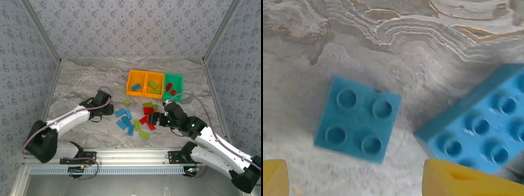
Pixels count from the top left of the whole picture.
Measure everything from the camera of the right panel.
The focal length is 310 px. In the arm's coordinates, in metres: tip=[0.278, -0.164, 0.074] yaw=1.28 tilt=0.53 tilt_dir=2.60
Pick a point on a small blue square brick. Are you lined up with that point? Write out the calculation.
Small blue square brick: at (356, 118)
Spot straight below the gripper: (341, 147)
Gap right in the picture ≈ 0.007 m
Gap up in the picture ≈ 0.011 m
Picture right, in the arm's axes = (cos(yaw), sin(yaw)) = (cos(1.28), sin(1.28)) = (0.287, 0.958)
Picture up, in the arm's axes = (-sin(yaw), cos(yaw)) = (-0.958, 0.287)
Move = gap right × picture right + gap up × picture up = 0.007 × (0.287, 0.958) + 0.011 × (-0.958, 0.287) = (-0.009, 0.010) m
New position = tip + move = (0.278, -0.164) + (-0.009, 0.010) = (0.269, -0.154) m
Length of the move = √((-0.009)² + 0.010²) = 0.013 m
Lined up (within 0.02 m)? 0.013 < 0.02, so yes
